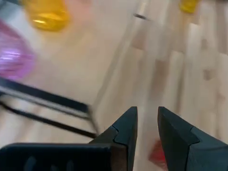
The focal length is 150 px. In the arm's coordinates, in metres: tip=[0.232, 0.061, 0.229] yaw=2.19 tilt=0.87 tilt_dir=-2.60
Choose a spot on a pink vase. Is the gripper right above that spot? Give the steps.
Pink vase: pixel (4, 54)
Spot straight below the gripper: (130, 153)
Error right in the picture ≈ -0.163 m
Error up in the picture ≈ 0.085 m
Picture right, in the arm's axes = (cos(yaw), sin(yaw)) = (cos(2.19), sin(2.19)) = (-0.580, 0.814)
Picture up, in the arm's axes = (-sin(yaw), cos(yaw)) = (-0.814, -0.580)
Move = error right × picture right + error up × picture up = -0.163 × (-0.580, 0.814) + 0.085 × (-0.814, -0.580) = (0.025, -0.182) m
New position = tip + move = (0.232, 0.061) + (0.025, -0.182) = (0.257, -0.121) m
Length of the move = √(0.025² + (-0.182)²) = 0.184 m
Lined up (within 0.02 m)? 0.184 ≥ 0.02, so no
